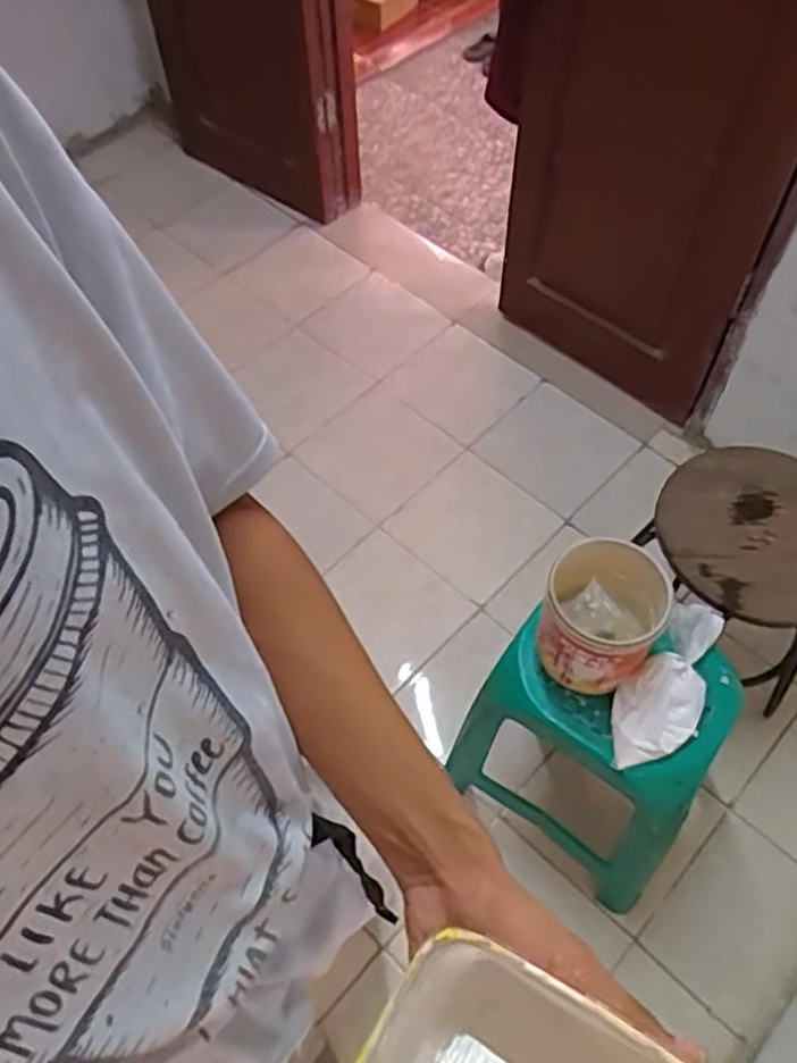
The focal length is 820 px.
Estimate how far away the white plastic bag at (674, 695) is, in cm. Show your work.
Opposite edges: (686, 599), (644, 764)
Actual size ~ 22.7 cm
Size in the image = sqrt((686 - 644)**2 + (764 - 599)**2) = 170 px
Distance = focal length * actual size / size in the image = 820 * 22.7 / 170 = 109.5 cm
